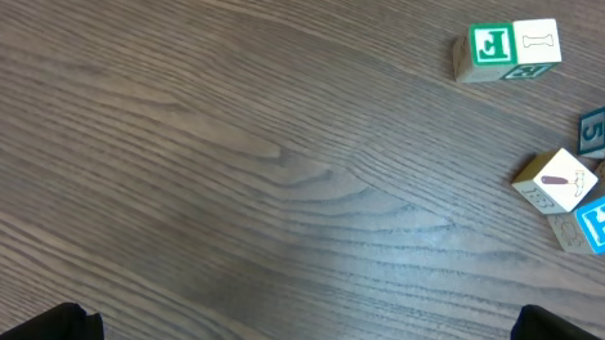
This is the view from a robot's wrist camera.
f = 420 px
The distance between the camera and point [391, 298] comes out to 0.29 meters.
Going straight from point [458, 120] to point [391, 298] covers 0.14 meters.
Relative to the camera, point [206, 207] sits at a depth of 0.29 meters.
The z-distance from the camera to point [458, 120] is 0.31 meters.
Straight-line distance, point [206, 207] to point [36, 43]: 0.18 meters.
In camera coordinates, point [537, 17] has a depth of 0.32 meters.
Seen from the camera, point [178, 142] lies at a depth of 0.30 meters.
